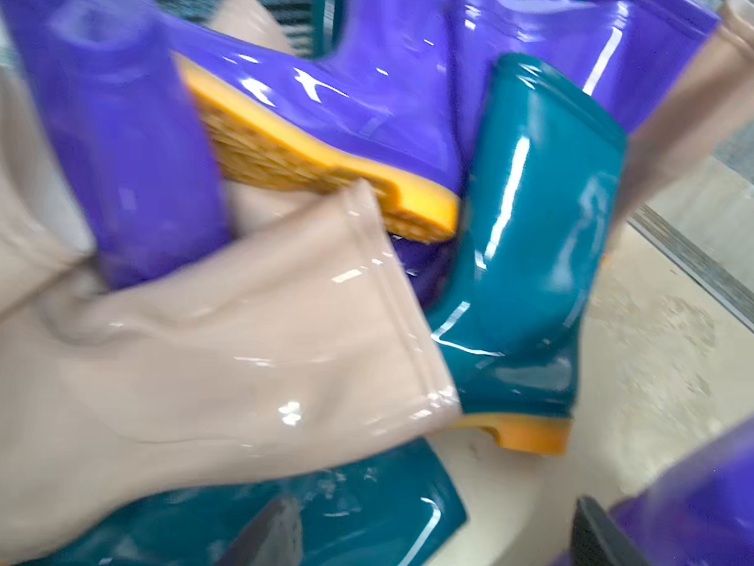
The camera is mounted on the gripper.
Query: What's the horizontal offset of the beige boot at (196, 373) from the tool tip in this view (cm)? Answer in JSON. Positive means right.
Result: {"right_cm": -14.1}
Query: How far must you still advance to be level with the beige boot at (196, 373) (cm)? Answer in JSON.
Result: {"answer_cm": 13.4}
